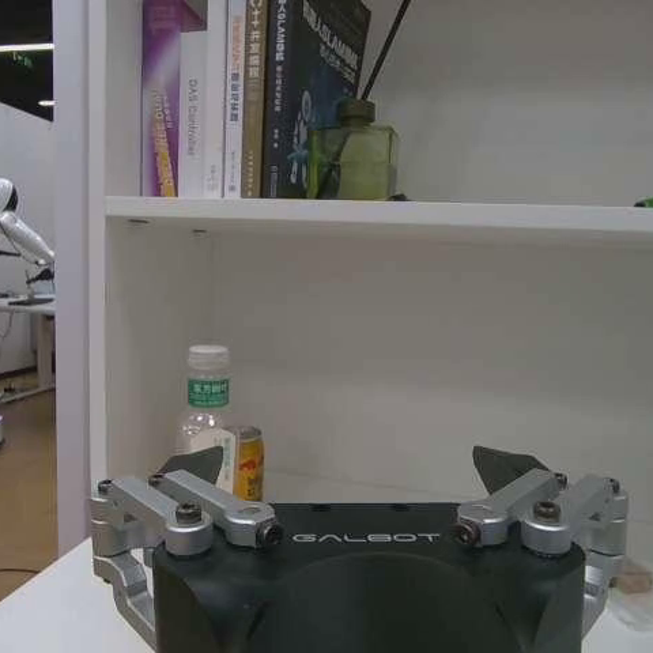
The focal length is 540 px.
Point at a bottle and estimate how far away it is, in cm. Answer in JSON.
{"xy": [354, 155], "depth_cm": 55.7}
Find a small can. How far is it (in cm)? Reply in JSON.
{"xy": [252, 449], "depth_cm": 61.1}
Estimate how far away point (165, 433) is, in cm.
65.1
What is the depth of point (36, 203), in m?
4.55
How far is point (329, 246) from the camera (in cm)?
70.2
